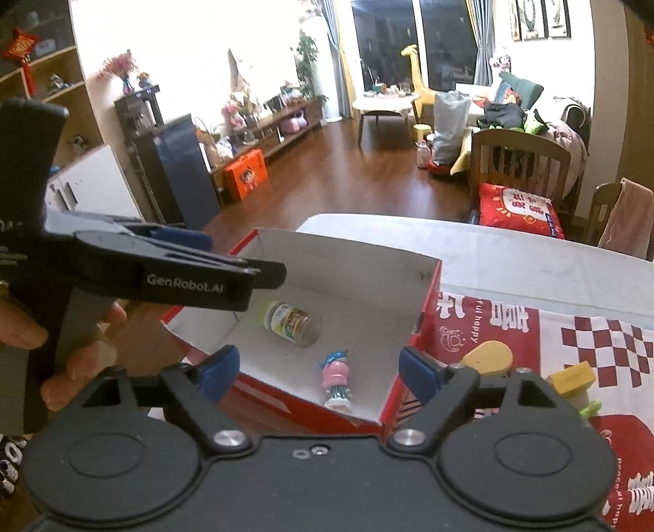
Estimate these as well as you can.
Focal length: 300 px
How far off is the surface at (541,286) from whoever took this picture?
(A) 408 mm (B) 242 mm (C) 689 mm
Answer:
(A)
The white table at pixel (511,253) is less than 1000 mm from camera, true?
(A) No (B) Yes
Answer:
(B)
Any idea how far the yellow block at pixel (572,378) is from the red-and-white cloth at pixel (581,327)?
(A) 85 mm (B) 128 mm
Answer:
(B)
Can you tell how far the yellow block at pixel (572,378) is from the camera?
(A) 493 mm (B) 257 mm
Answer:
(B)
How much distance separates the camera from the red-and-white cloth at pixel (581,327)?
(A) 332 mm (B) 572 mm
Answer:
(A)
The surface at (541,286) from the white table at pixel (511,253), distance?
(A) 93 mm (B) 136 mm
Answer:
(A)
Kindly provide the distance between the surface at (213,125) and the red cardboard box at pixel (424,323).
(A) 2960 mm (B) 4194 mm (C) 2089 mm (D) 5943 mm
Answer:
(A)
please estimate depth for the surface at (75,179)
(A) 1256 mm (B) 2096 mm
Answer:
(A)
